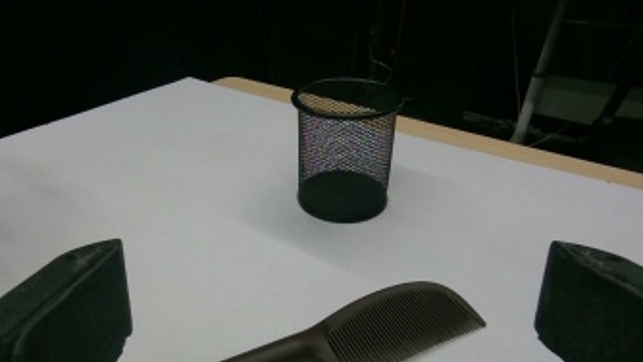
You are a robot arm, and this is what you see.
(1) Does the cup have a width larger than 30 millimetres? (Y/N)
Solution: Y
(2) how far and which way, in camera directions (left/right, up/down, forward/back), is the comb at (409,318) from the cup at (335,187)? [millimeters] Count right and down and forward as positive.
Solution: [38, 90, -79]
